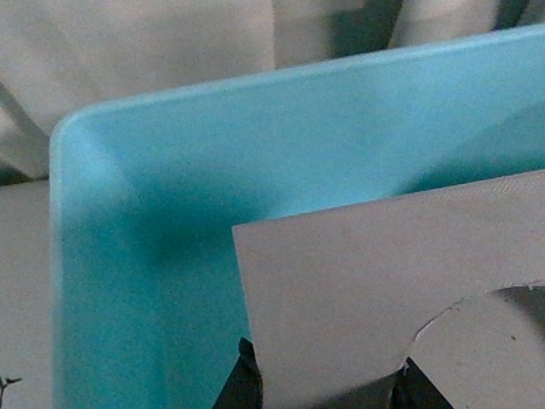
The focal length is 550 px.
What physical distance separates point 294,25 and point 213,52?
37 millimetres

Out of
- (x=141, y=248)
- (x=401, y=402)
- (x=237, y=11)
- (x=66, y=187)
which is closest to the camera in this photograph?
(x=401, y=402)

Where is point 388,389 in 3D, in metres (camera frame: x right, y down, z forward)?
(0.019, 0.031, 0.089)

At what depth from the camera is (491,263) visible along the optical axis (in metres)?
0.09

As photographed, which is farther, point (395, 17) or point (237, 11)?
point (395, 17)

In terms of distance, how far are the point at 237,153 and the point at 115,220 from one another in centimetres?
5.6

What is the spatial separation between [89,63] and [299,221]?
140 mm

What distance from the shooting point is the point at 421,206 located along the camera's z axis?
0.10 metres

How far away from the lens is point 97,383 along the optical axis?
6.71 inches

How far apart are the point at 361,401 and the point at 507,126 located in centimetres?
18.8

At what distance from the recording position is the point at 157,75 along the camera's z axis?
0.710 feet

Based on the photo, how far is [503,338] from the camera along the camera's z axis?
10.3cm

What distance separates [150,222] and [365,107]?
0.364 feet

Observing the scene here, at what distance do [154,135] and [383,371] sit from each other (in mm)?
144

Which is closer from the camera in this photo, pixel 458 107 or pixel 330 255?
pixel 330 255

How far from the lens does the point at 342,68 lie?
196 mm

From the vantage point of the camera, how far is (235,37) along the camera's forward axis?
0.21m

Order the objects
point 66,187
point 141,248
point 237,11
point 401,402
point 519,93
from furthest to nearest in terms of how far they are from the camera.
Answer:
point 141,248, point 519,93, point 237,11, point 66,187, point 401,402

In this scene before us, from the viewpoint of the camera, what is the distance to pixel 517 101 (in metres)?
0.23

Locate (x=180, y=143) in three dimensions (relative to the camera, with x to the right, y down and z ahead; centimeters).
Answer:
(-3.6, -2.3, 21.3)

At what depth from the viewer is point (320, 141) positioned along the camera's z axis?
0.745ft

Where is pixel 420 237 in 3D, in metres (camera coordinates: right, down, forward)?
(0.025, 0.006, 0.093)

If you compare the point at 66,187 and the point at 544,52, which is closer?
the point at 66,187
